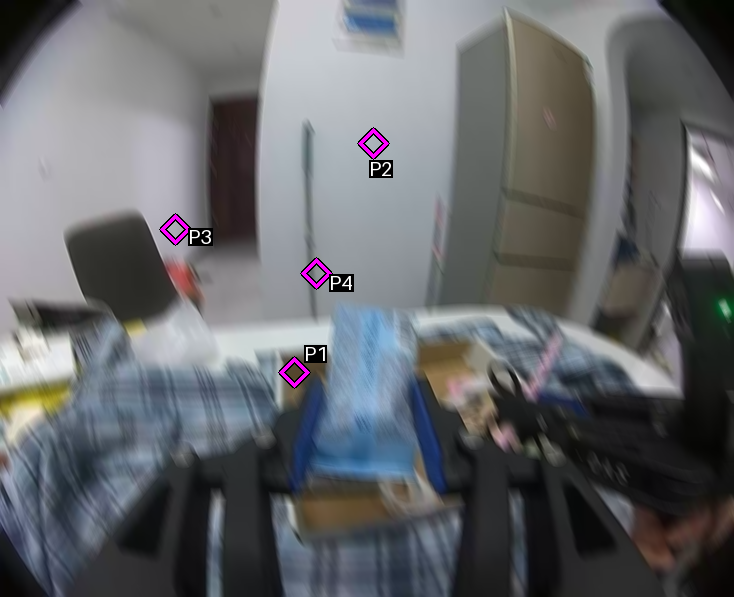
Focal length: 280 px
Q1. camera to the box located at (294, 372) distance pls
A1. 290 mm.

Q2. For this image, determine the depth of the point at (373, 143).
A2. About 1158 mm from the camera.

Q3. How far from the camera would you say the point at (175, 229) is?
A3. The point at (175, 229) sits about 2482 mm away.

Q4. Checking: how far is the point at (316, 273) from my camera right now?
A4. Roughly 1388 mm from the viewpoint.

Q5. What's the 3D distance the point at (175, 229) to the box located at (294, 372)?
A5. About 3129 mm apart.

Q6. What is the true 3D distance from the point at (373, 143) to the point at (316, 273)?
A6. Just about 701 mm.

